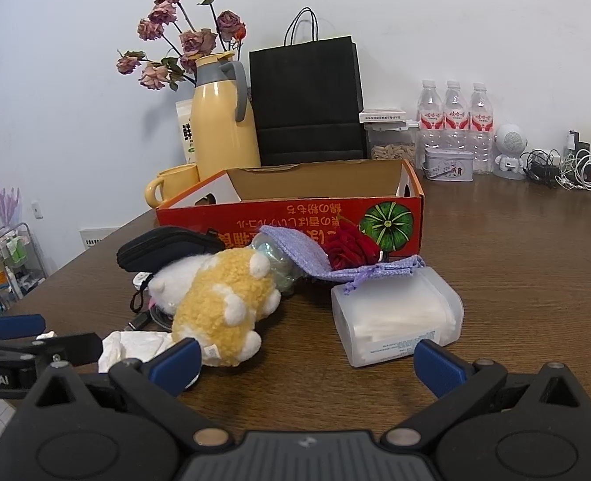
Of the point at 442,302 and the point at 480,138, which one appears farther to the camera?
the point at 480,138

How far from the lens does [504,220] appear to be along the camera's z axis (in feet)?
1.406

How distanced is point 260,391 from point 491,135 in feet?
2.458

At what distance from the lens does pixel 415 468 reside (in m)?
0.043

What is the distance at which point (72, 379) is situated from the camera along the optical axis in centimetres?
6.6

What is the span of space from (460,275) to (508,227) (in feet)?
0.580

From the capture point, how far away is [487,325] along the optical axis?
0.230m

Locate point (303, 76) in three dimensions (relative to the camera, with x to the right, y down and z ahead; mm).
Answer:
(16, -373, 678)

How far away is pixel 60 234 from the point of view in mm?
1325

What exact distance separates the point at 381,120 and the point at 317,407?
0.584m

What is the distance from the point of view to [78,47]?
89.6cm

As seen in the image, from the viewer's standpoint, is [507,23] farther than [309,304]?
Yes

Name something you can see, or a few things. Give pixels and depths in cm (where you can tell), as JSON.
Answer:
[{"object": "open red cardboard box", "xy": [308, 214], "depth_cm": 35.6}, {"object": "clear plastic container", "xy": [395, 316]}, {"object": "purple knit bag", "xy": [308, 250]}]

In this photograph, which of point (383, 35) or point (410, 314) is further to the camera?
point (383, 35)

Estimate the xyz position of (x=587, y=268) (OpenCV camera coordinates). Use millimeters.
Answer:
(347, 25, 274)

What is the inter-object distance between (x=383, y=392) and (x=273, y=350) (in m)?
0.092

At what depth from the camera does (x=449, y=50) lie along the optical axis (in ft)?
2.093

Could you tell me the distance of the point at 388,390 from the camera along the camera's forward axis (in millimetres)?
191
